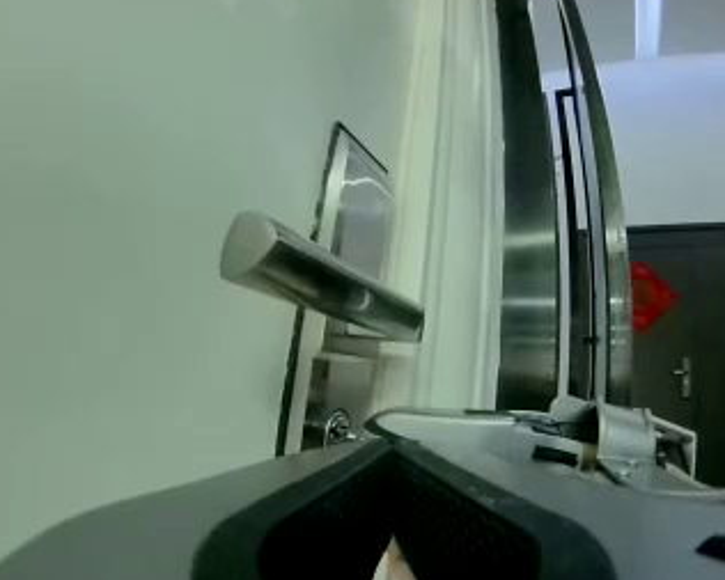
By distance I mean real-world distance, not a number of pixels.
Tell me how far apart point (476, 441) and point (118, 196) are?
190 millimetres

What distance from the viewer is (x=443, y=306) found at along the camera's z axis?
0.914 feet

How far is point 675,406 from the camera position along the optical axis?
98.25 inches

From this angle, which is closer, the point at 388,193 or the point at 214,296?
the point at 214,296

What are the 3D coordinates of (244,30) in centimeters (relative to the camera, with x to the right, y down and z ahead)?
(-6.5, -14.0, 15.6)

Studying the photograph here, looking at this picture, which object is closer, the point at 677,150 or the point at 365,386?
the point at 365,386

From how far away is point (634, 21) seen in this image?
2.25 metres

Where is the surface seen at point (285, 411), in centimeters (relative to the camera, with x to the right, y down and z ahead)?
(-4.2, 6.7, 18.3)

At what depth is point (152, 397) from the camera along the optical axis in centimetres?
12.7

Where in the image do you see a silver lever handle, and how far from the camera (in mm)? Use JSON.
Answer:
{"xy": [320, 276], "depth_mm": 110}

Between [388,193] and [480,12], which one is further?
[480,12]

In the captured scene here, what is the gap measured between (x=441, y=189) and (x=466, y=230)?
48mm

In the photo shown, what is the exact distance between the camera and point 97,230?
0.362ft

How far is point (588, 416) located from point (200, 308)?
0.21 m

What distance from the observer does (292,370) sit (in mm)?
189

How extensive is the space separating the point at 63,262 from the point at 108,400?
0.174ft

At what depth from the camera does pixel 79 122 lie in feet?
0.33

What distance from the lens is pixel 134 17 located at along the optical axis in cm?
10.8
